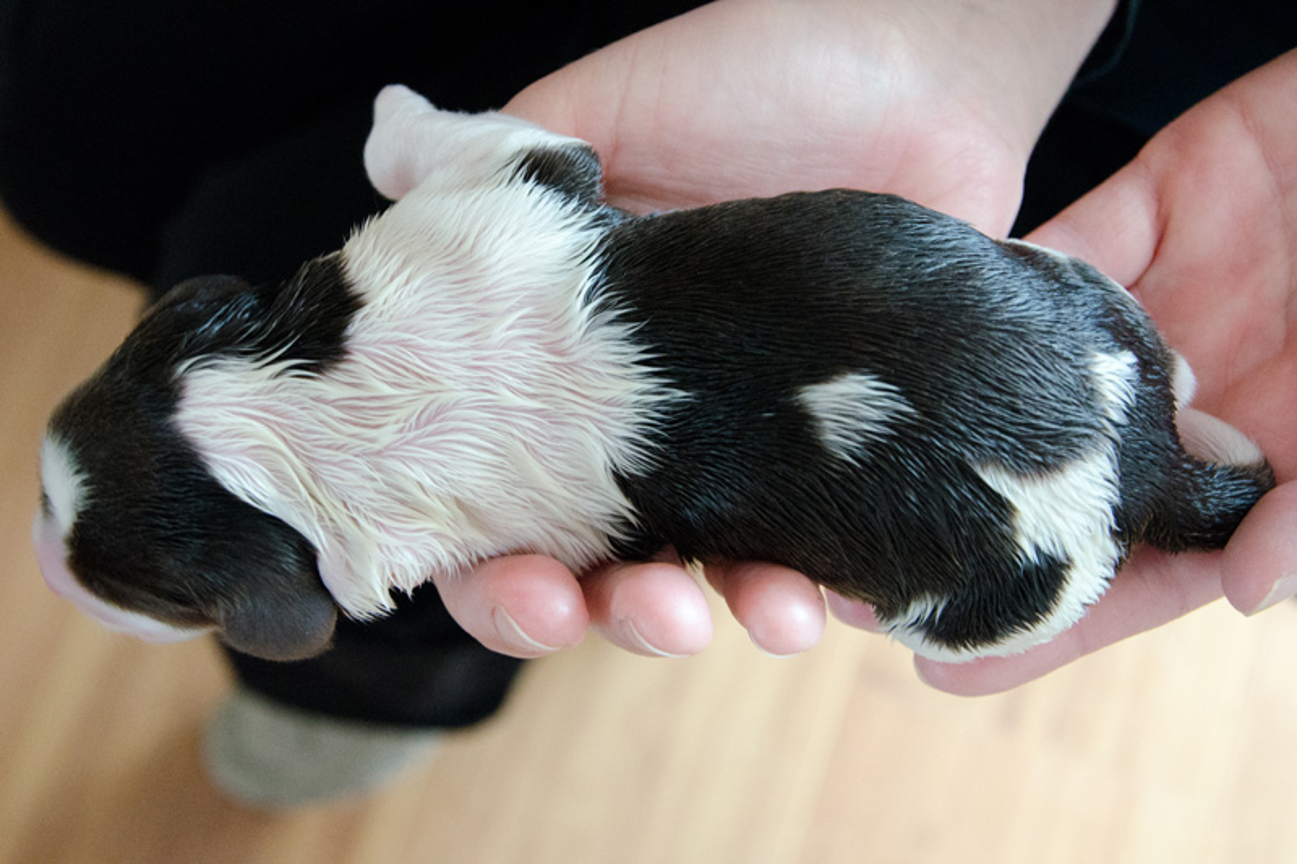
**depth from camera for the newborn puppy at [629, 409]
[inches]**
Approximately 7.2 inches

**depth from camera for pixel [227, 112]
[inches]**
Approximately 9.8 inches

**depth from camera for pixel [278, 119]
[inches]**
Approximately 10.1 inches

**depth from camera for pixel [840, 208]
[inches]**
Approximately 7.3 inches

